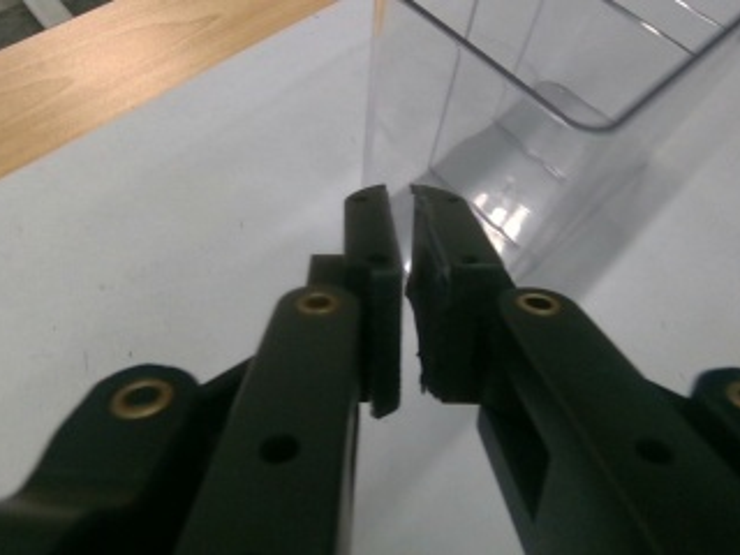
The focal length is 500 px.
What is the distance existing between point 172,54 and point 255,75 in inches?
2.50

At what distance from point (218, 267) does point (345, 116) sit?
90 millimetres

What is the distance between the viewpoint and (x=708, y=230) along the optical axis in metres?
0.207

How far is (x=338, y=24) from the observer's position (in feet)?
0.830

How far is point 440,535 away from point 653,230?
0.146 m

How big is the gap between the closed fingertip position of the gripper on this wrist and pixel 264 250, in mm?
94

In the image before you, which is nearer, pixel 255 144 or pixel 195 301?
pixel 195 301

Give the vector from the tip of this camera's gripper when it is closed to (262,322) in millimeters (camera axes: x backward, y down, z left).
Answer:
(-70, 21, 42)

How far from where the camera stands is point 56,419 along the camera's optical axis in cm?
15.8

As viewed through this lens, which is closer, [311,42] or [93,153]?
[93,153]

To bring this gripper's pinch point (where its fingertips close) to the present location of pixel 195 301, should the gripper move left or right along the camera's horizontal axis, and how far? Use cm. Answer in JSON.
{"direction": "left", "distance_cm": 6.6}

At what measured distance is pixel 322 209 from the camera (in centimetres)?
20.1

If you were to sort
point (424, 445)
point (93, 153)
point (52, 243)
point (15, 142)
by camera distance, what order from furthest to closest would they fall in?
point (15, 142)
point (93, 153)
point (52, 243)
point (424, 445)

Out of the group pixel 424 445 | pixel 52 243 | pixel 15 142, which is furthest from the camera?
pixel 15 142

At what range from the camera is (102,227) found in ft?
0.627

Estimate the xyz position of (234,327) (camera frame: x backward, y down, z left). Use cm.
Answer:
(-17.6, 1.7, 4.8)

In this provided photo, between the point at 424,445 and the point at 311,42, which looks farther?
the point at 311,42

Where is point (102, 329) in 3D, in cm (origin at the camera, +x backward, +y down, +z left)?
(-17.2, 1.8, 9.3)

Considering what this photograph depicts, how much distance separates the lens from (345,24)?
0.253 m

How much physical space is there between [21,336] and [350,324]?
0.494ft

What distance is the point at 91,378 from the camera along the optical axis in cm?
16.4

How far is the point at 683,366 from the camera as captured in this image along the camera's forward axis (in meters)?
0.179

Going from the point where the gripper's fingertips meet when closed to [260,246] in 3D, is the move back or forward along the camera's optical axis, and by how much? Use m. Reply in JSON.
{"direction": "forward", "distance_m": 0.084}

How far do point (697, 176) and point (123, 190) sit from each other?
24.2cm

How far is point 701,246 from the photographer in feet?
0.666

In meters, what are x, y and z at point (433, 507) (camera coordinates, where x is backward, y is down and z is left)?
(-0.154, 0.071, -0.020)
